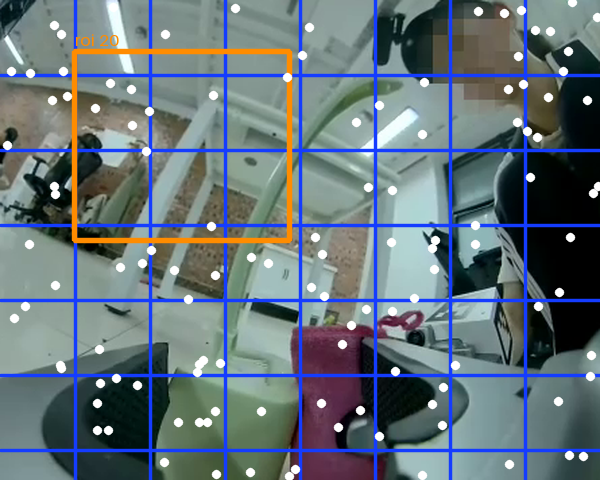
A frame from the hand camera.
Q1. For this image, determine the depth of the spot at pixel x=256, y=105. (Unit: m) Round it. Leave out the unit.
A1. 0.6

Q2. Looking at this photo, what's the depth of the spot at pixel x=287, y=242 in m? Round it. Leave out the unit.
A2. 2.9

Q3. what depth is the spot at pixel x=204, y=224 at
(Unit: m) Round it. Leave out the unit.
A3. 2.5

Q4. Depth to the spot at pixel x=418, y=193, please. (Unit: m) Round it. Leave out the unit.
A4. 2.8

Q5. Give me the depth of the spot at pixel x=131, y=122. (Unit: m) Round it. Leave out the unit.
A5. 2.2

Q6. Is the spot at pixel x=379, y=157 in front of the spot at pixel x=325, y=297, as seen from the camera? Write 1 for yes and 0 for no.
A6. 0

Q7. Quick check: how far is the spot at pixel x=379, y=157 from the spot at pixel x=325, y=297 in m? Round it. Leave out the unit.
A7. 2.5

